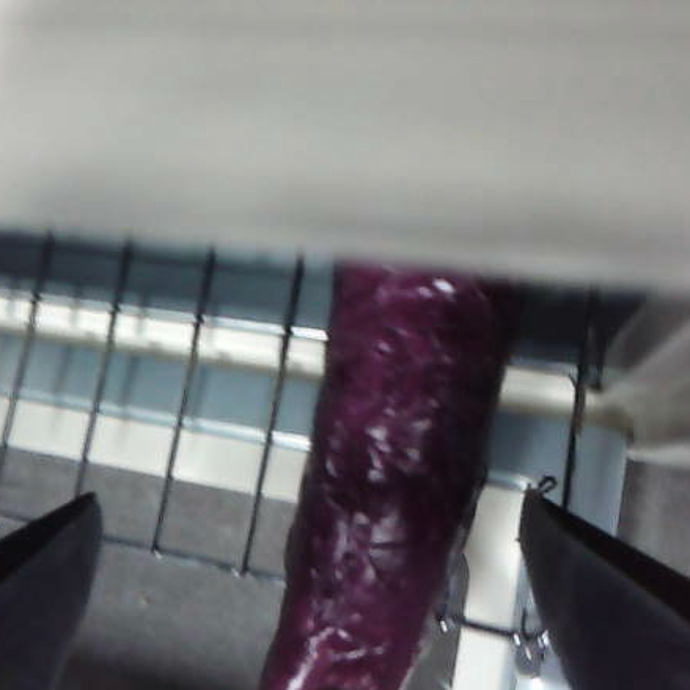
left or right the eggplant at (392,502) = Right
